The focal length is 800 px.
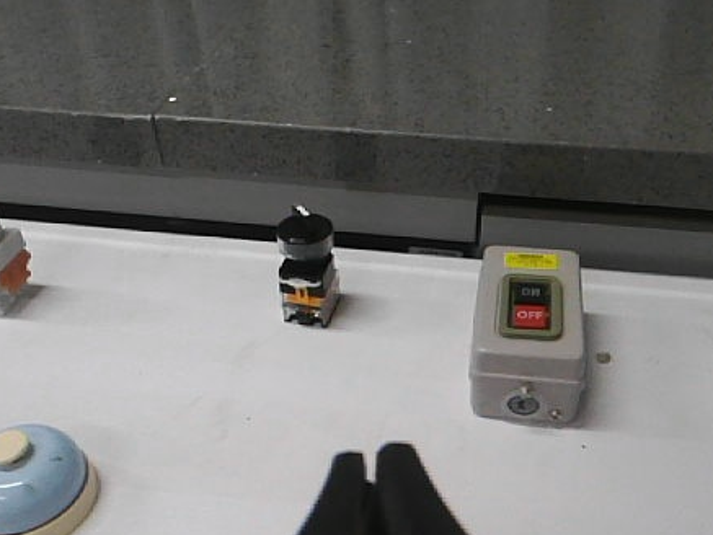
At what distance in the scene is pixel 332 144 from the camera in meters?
0.528

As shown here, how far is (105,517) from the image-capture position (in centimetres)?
39.4

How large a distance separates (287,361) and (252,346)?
27 millimetres

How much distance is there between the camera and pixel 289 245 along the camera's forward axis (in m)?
0.475

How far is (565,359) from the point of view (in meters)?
0.404

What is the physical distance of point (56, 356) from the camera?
0.495 metres

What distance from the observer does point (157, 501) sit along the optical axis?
0.400 meters

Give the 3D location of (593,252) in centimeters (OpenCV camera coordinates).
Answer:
(16.2, -1.1, 54.9)

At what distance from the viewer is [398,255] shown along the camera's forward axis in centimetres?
57.1

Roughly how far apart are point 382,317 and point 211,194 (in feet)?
0.540

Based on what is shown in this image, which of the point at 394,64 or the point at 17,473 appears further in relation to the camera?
the point at 394,64

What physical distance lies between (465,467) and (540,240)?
199mm

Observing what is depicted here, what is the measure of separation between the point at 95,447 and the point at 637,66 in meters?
0.452

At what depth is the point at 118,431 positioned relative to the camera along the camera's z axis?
1.444 feet

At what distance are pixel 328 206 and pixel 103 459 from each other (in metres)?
0.234

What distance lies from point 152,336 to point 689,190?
34.4 cm

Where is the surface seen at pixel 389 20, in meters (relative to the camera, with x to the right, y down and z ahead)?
(0.028, -0.210, 0.692)

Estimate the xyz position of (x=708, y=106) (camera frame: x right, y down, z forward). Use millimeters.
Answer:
(232, -106, 533)

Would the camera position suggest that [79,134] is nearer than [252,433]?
No

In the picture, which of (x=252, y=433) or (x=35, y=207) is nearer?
(x=252, y=433)

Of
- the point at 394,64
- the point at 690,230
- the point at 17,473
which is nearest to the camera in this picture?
the point at 17,473

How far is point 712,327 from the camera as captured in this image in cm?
49.5

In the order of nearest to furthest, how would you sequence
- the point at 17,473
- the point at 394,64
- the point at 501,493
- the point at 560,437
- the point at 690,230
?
the point at 17,473 → the point at 501,493 → the point at 560,437 → the point at 690,230 → the point at 394,64
